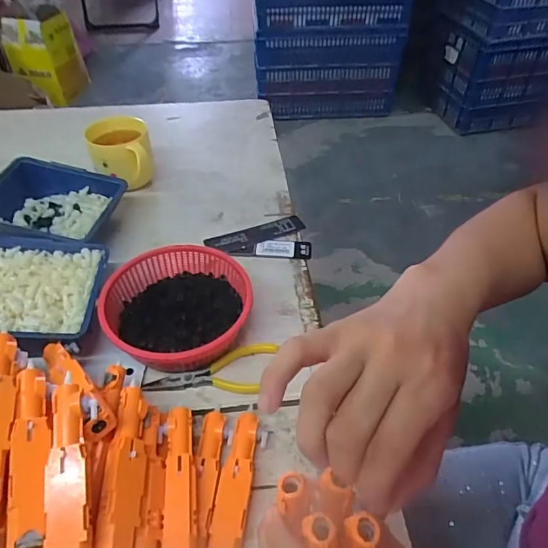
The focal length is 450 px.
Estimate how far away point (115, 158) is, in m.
0.553
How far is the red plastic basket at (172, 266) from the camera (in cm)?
43.2
